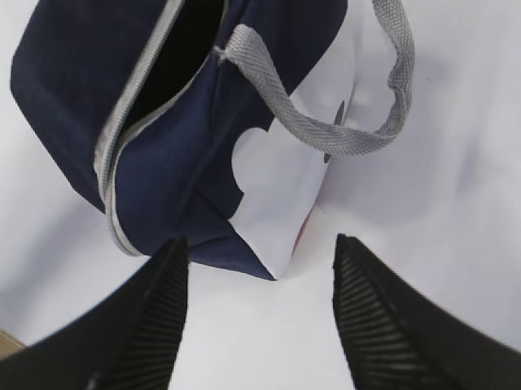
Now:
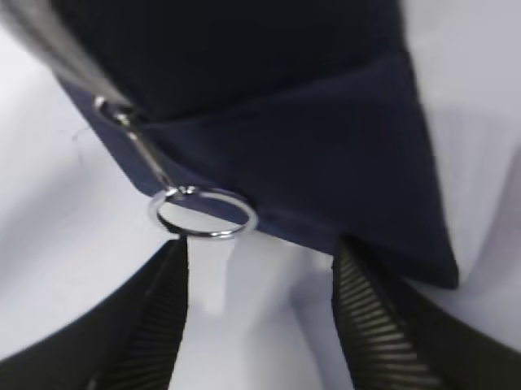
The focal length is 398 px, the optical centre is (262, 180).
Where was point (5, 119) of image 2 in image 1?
[25, 159]
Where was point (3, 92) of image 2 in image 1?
[16, 132]
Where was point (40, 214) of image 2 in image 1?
[71, 235]
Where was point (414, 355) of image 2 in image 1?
on the gripper
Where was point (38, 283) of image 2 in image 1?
[80, 278]
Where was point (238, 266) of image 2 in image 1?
[192, 272]
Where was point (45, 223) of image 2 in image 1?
[76, 242]
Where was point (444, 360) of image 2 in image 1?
on the gripper
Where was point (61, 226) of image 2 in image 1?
[87, 244]
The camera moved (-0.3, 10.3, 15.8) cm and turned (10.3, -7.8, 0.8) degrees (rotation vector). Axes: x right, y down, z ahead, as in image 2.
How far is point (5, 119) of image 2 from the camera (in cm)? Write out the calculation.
Same point in image 1: (25, 159)
Lens distortion: small
Corrected for the turn = (25, 159) rotated by (-10.3, 7.8, -0.8) degrees = (92, 233)
Disparity in y = 233 - 119 = 114 px
Pixels from centre = 233 - 180 = 53 px
Depth = (focal length × move down - pixels from centre × move ahead) / disparity = (398 × 10.3 - 53 × 15.8) / 114 = (4099.4 - 837.4) / 114 = 3262 / 114 = 28.6 cm
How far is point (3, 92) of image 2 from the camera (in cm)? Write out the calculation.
Same point in image 1: (16, 132)
Lens distortion: small
Corrected for the turn = (16, 132) rotated by (-10.3, 7.8, -0.8) degrees = (86, 208)
Disparity in y = 208 - 92 = 116 px
Pixels from centre = 208 - 180 = 28 px
Depth = (focal length × move down - pixels from centre × move ahead) / disparity = (398 × 10.3 - 28 × 15.8) / 116 = (4099.4 - 442.4) / 116 = 3657 / 116 = 31.5 cm
